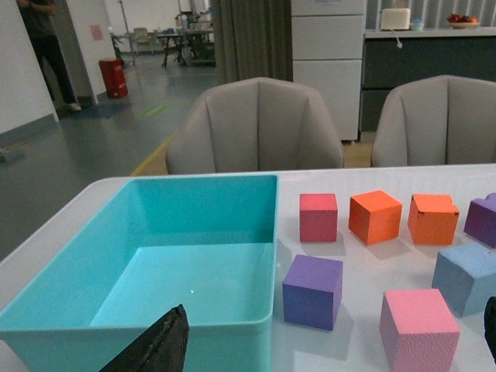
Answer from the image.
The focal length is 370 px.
[request] How far from the tips of my gripper is the pink cube at (419,329) in millimetres? Answer in JSON.
[reply] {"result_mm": 275}
[request] distance from fingertips to the purple cube at (312,283) in millimetres? Answer in JSON.
[reply] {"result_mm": 303}
